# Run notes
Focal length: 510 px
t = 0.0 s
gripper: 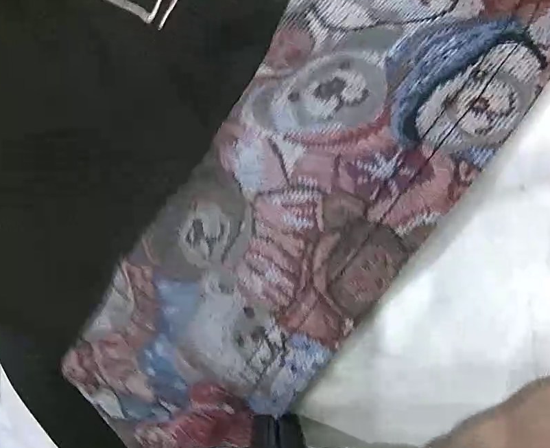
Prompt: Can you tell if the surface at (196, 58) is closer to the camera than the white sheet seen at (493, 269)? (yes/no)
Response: no

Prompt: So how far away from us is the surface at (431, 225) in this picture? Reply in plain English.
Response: In camera coordinates, the surface at (431, 225) has a depth of 13.2 centimetres.

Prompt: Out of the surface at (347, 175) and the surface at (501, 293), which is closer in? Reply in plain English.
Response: Of the surface at (347, 175) and the surface at (501, 293), nearest the camera position is the surface at (501, 293).

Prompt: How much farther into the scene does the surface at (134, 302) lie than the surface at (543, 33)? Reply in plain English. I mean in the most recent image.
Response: Seen from the camera, the surface at (134, 302) lies further off than the surface at (543, 33) by about 6.5 centimetres.

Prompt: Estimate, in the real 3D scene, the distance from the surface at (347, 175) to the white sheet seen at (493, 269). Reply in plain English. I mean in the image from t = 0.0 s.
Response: From the surface at (347, 175) to the white sheet seen at (493, 269) it is 4.9 centimetres.

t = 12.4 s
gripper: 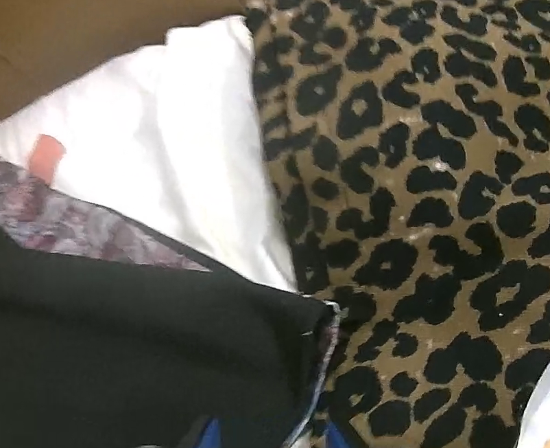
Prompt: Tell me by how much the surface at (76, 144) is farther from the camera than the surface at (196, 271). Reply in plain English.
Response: Behind the surface at (196, 271), at a greater camera distance, sits the surface at (76, 144), by 13.6 centimetres.

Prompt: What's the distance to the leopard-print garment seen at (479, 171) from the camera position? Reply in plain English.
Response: The leopard-print garment seen at (479, 171) is at a depth of 20.7 centimetres.

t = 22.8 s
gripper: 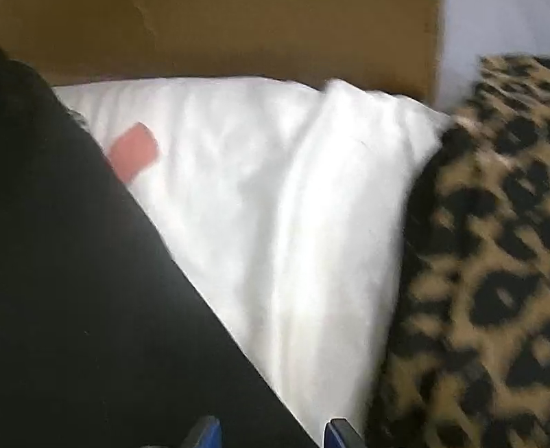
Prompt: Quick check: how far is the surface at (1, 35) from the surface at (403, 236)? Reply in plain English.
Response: The direct distance between the surface at (1, 35) and the surface at (403, 236) works out to 52.0 centimetres.

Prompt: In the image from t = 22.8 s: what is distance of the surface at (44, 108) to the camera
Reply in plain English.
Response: Measured from the camera, the surface at (44, 108) is 33.6 centimetres away.

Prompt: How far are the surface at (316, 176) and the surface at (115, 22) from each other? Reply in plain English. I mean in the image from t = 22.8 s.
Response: The Euclidean distance from the surface at (316, 176) to the surface at (115, 22) measures 29.0 centimetres.

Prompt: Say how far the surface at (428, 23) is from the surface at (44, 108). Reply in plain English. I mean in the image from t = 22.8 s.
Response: The surface at (428, 23) and the surface at (44, 108) are 26.9 centimetres apart.

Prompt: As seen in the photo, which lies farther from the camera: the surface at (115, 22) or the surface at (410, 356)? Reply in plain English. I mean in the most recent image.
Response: Between the surface at (115, 22) and the surface at (410, 356), the one lying at greater depth is the surface at (115, 22).

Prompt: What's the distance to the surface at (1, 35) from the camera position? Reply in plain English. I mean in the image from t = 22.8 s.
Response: The photo places the surface at (1, 35) at a depth of 51.4 centimetres.

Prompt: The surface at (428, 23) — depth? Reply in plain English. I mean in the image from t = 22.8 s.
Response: From the lens, the surface at (428, 23) is about 31.7 centimetres away.

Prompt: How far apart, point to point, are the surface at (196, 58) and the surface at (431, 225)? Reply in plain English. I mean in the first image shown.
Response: The surface at (431, 225) lies at a distance from the surface at (196, 58) of about 10.7 centimetres.

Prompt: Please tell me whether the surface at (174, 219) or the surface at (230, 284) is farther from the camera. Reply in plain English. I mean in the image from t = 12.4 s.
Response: Seen from the camera, of the surface at (174, 219) and the surface at (230, 284) the further one is the surface at (174, 219).

